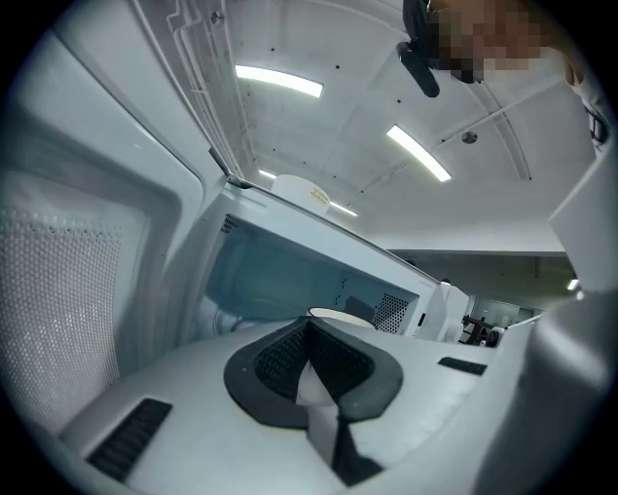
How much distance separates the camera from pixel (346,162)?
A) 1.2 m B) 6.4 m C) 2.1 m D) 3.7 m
D
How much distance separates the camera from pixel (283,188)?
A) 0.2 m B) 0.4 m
A
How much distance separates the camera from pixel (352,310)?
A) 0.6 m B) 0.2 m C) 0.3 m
C
